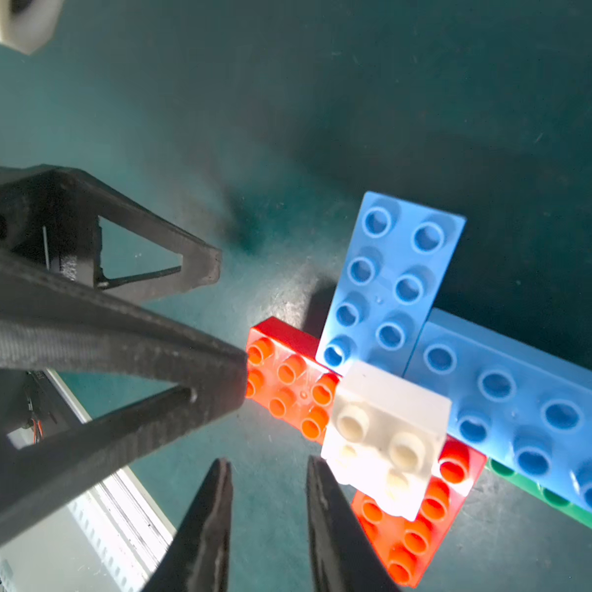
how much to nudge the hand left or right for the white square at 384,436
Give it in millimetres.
right 37

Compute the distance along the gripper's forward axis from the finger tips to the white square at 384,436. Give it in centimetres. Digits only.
0.7

